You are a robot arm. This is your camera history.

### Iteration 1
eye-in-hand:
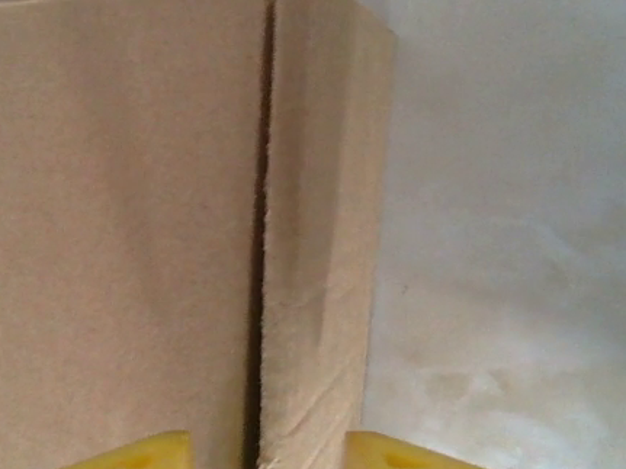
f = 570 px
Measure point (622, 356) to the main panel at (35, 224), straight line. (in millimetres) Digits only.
115

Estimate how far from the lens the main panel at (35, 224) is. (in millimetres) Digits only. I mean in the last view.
103


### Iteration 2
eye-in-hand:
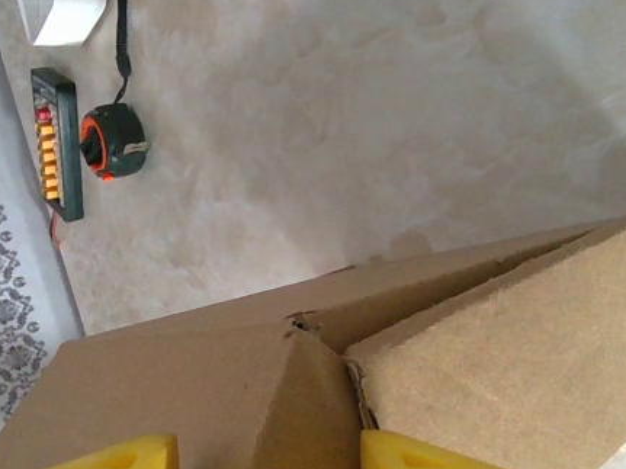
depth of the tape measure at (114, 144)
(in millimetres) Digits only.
416

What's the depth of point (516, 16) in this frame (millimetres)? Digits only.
212

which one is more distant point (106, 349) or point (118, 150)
point (118, 150)

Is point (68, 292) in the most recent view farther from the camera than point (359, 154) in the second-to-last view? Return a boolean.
true


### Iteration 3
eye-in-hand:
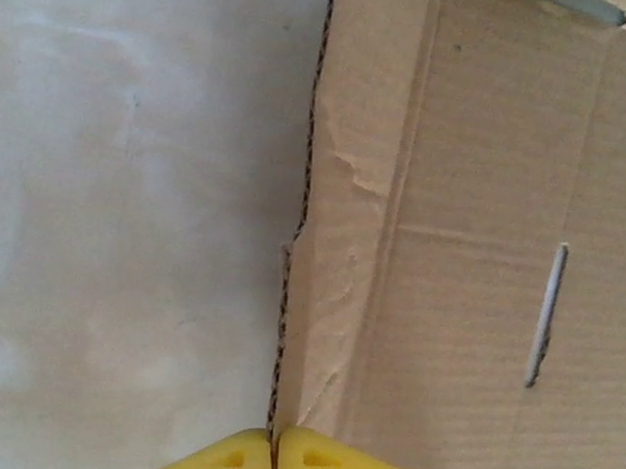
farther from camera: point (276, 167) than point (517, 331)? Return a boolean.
false

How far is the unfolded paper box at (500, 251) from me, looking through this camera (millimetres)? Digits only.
141

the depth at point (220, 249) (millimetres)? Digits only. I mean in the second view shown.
396

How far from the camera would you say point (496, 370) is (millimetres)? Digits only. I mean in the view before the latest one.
120


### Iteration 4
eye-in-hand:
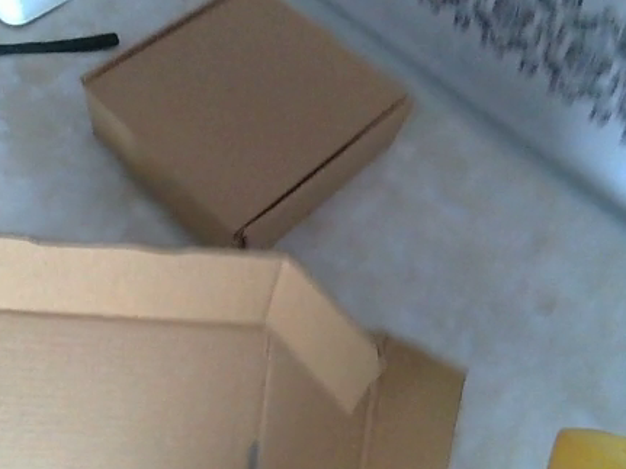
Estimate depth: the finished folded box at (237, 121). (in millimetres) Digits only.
352

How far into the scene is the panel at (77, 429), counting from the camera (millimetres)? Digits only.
235

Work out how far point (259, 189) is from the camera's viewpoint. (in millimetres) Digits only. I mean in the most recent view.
332

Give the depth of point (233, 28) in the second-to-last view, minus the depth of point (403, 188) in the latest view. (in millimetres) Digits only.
-299

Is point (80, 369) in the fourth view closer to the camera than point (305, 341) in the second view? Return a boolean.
false

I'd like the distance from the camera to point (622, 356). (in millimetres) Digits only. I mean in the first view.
114

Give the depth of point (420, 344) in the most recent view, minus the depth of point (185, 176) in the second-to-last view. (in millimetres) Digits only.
246

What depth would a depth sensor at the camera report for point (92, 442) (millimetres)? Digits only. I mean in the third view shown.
112

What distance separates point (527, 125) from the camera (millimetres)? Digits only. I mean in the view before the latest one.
138

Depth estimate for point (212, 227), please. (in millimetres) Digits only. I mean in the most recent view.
332

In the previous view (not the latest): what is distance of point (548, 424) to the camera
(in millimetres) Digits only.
160

